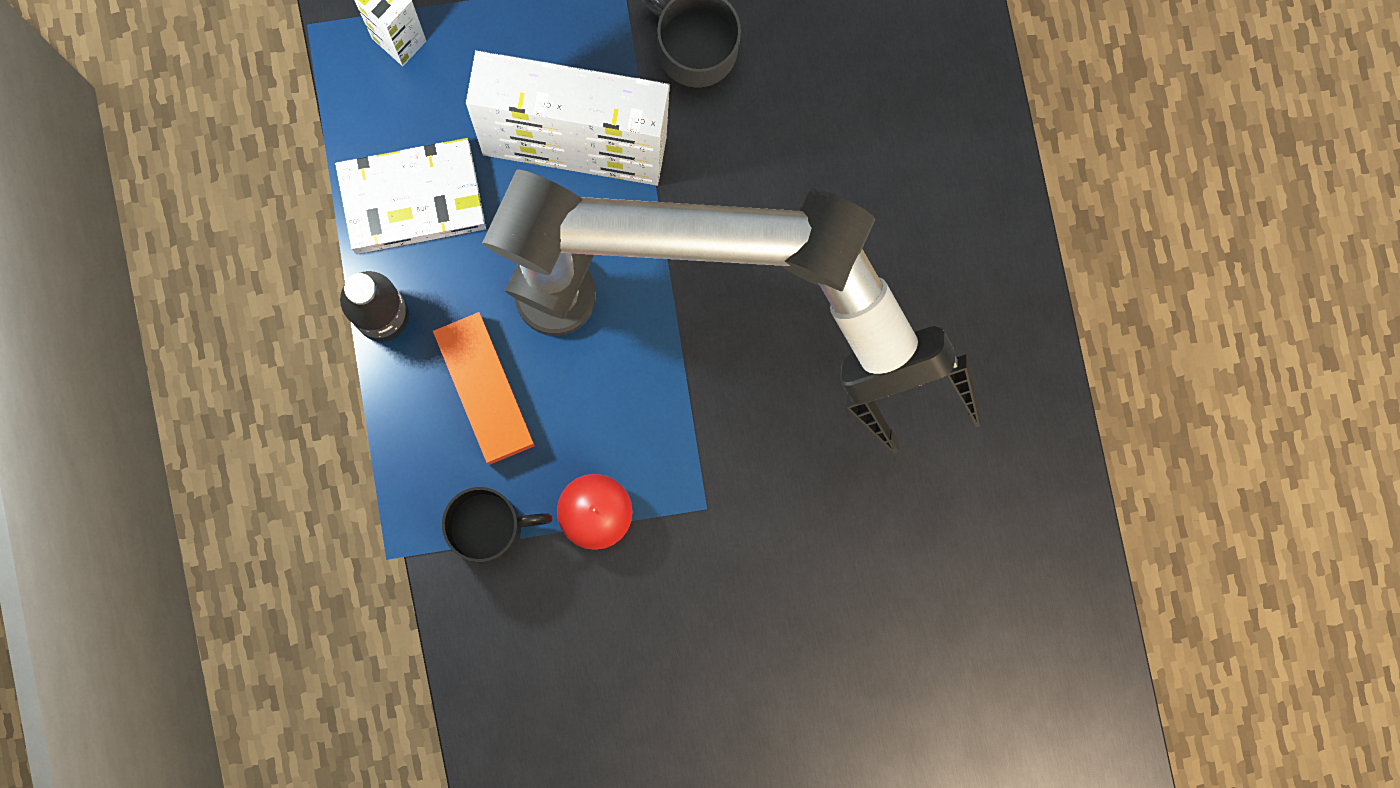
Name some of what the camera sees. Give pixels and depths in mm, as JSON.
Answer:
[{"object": "box", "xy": [410, 196], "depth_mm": 2852}, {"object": "bottle", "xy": [374, 306], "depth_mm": 2706}]

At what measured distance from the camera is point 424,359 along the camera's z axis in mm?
2881

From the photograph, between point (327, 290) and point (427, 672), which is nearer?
point (427, 672)

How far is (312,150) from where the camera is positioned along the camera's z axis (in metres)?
3.614

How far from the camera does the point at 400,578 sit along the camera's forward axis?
3565 millimetres

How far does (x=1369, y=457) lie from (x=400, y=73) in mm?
1507

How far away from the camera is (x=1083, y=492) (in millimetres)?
2888

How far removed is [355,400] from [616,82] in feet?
3.581

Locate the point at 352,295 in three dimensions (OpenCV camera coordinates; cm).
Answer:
(-35.2, -10.0, 265.3)

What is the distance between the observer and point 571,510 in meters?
2.801

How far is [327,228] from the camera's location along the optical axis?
3.605m

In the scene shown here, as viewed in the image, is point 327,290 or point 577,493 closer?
point 577,493

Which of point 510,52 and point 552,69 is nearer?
point 552,69

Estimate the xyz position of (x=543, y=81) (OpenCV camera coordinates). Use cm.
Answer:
(-15.6, -31.2, 261.5)

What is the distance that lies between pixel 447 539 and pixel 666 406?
0.294m

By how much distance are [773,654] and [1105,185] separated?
3.533 ft

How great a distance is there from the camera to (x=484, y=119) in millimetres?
2682

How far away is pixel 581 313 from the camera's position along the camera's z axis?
2.854m
